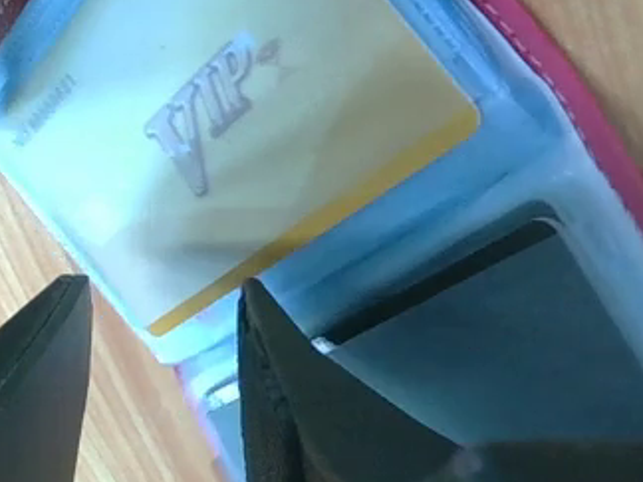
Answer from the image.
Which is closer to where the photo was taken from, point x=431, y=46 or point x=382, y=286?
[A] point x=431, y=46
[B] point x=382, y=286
A
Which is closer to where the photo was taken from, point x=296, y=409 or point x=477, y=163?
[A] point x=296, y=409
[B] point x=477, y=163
A
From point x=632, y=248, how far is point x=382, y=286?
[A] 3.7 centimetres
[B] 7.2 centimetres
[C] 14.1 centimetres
A
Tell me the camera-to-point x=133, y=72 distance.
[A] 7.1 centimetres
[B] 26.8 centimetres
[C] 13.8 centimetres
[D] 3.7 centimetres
C
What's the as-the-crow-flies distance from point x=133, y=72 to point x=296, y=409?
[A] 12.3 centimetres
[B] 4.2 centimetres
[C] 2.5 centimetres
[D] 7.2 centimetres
D
